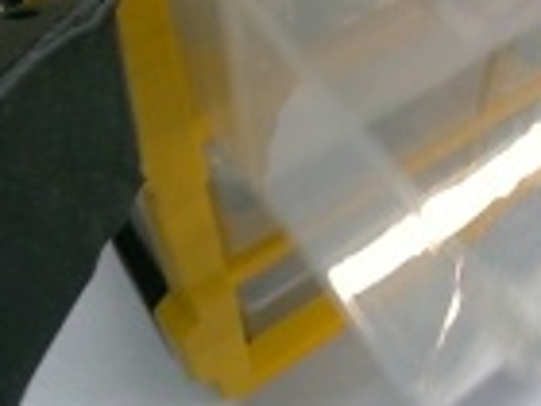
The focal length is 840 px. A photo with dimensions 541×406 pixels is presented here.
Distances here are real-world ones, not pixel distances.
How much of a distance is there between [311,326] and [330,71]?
0.230 meters

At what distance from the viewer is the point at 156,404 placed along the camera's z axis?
1.317 ft

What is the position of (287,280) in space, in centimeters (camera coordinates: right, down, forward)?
(0.8, 2.8, 32.0)

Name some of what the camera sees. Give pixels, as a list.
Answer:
- clear plastic drawer [512,94]

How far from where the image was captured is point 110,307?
1.396ft

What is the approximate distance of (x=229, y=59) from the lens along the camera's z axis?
0.153m

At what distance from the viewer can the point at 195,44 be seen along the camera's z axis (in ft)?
0.552

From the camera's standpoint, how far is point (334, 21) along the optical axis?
0.524 ft

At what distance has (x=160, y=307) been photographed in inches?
11.94

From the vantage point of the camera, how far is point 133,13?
16.2 cm

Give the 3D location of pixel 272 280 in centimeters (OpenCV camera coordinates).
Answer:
(0.2, 2.8, 31.4)

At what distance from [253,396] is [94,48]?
32.4 centimetres

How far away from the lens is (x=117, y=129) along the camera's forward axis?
0.327 feet

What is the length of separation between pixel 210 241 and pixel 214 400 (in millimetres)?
159
